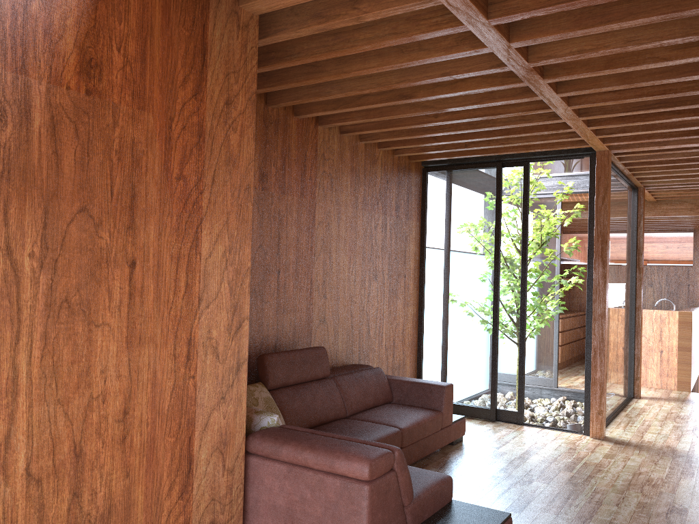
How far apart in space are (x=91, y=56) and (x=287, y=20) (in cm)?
104

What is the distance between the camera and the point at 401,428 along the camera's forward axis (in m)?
3.77

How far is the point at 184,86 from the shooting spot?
2177mm

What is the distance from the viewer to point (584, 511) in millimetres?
3267

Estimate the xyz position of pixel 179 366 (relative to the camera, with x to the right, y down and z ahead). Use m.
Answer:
(-0.65, 0.36, 2.18)

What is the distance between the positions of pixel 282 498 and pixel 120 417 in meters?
0.78

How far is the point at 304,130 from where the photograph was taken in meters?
4.16

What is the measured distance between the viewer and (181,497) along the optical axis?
86.3 inches

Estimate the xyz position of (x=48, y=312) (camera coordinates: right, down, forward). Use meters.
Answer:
(-0.90, 0.14, 1.76)

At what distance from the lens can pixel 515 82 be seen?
3.26m

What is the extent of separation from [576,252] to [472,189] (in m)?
5.47

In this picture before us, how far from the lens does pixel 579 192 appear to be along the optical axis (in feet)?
22.8

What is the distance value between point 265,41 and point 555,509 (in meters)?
2.83

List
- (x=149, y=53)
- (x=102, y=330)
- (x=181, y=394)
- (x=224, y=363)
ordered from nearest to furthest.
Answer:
(x=102, y=330), (x=149, y=53), (x=181, y=394), (x=224, y=363)

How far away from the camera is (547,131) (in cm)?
427

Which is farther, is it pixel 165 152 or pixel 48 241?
pixel 165 152

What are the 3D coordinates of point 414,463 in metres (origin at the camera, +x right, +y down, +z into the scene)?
(0.37, 1.32, 4.02)

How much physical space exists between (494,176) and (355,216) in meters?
1.42

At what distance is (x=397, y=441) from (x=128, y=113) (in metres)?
2.51

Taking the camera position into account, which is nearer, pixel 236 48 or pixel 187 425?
pixel 187 425

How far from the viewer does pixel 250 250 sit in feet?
8.14

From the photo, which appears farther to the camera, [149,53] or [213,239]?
[213,239]

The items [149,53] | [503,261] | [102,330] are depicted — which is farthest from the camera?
[503,261]
